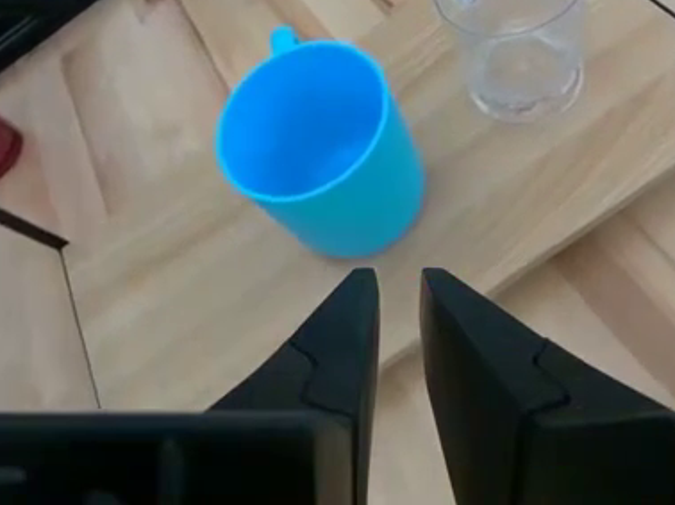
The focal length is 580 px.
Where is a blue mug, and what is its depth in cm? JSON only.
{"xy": [316, 152], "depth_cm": 34.5}
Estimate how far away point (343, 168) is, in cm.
36.2
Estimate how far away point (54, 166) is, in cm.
52.3
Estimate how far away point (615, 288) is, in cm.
31.9
